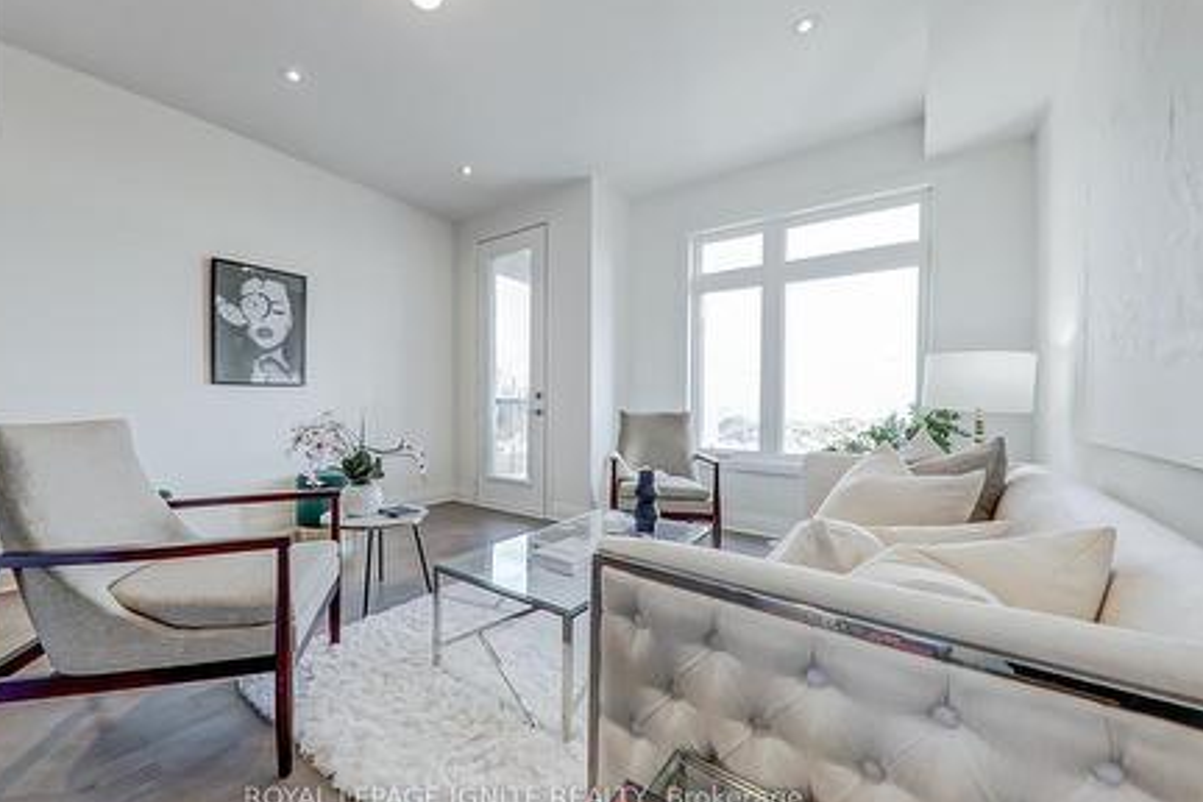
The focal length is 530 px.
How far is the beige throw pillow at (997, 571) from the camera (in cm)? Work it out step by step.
Opposite edges: (871, 560), (1113, 560)
Physical size ≈ 37.5 cm
Size in the image = 1113 − 871 = 242 px
Distance from the camera = focal length × physical size ÷ size in the image = 530 × 37.5 ÷ 242 = 82.1 cm
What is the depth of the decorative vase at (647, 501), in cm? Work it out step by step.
Opposite edges: (644, 468), (647, 535)
Physical size ≈ 28.2 cm
Size in the image = √((647 − 644)² + (535 − 468)²) = 67 px
Distance from the camera = focal length × physical size ÷ size in the image = 530 × 28.2 ÷ 67 = 223.1 cm
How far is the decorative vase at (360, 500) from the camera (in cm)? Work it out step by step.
Opposite edges: (341, 498), (384, 498)
Physical size ≈ 19.5 cm
Size in the image = 384 − 341 = 43 px
Distance from the camera = focal length × physical size ÷ size in the image = 530 × 19.5 ÷ 43 = 240.3 cm
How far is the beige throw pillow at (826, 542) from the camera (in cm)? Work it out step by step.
Opposite edges: (768, 556), (884, 544)
Physical size ≈ 21.5 cm
Size in the image = √((884 − 768)² + (556 − 544)²) = 117 px
Distance from the camera = focal length × physical size ÷ size in the image = 530 × 21.5 ÷ 117 = 97.4 cm
